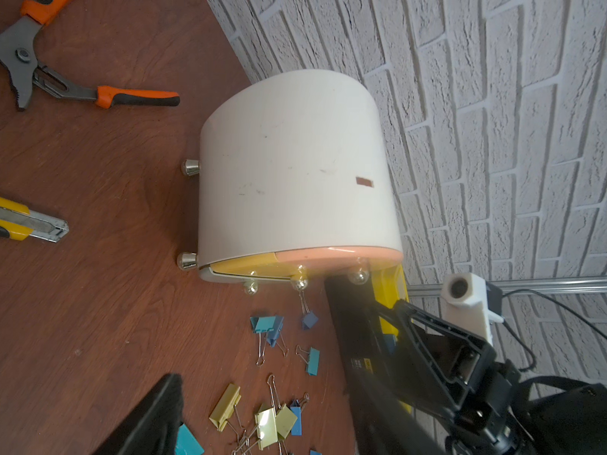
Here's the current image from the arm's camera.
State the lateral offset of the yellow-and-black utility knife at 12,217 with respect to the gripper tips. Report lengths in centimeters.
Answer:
Left 20.5 centimeters
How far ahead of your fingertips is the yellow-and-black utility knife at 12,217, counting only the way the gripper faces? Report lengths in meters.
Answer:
About 0.126 meters
